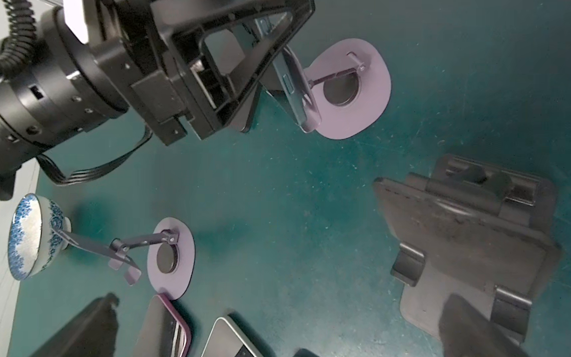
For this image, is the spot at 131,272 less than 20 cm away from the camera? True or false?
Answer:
False.
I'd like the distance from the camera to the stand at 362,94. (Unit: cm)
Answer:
~28.7 cm.
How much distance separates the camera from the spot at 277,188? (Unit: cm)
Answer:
~33.5 cm.
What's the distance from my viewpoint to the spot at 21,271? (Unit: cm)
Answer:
~53.7 cm.
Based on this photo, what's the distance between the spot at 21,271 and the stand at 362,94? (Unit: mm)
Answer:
~574 mm.
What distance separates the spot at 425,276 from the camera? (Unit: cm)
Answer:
~25.1 cm.
